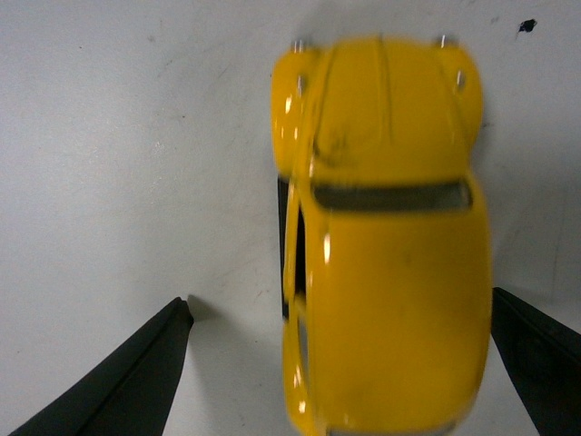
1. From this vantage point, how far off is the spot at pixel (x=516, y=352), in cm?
8.3 cm
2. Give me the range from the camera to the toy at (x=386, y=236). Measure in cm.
6.5 cm
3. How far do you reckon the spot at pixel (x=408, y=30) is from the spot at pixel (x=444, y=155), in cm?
3.8 cm
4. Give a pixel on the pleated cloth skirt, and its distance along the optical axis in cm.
Not in the image
